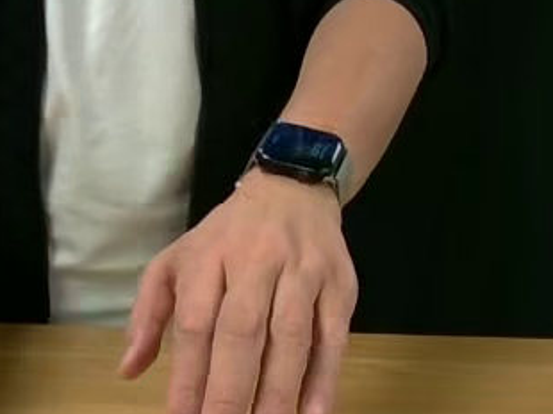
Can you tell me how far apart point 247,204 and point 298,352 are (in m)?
0.086

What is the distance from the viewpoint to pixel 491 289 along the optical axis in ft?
3.046

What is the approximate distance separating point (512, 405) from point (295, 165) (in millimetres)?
305

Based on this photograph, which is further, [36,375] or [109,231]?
[109,231]

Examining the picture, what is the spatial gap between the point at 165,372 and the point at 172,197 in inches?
6.63

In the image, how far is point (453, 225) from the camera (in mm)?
898

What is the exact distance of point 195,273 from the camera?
276 mm

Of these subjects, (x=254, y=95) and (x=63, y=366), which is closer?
(x=63, y=366)

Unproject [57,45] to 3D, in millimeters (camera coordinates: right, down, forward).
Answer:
(-186, -136, 599)

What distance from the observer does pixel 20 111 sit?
613 millimetres

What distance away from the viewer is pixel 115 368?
56.0 cm

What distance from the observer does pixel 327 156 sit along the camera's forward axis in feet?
1.149

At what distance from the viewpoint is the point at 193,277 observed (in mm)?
274

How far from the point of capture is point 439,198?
887 mm

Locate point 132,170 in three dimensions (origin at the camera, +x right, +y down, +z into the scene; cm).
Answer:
(-13.1, -3.2, 63.2)

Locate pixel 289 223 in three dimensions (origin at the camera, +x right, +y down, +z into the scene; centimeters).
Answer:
(0.6, 0.8, 30.8)

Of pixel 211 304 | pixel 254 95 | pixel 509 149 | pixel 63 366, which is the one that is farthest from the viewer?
pixel 509 149

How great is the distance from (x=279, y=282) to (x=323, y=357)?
0.034 meters

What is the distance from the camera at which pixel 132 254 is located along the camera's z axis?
2.163 feet

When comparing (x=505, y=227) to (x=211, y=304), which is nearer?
(x=211, y=304)

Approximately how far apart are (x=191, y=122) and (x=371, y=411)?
29.5 cm

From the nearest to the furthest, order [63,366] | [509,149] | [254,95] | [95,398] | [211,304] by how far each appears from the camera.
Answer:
1. [211,304]
2. [95,398]
3. [63,366]
4. [254,95]
5. [509,149]

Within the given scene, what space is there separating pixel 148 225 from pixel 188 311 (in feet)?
1.318
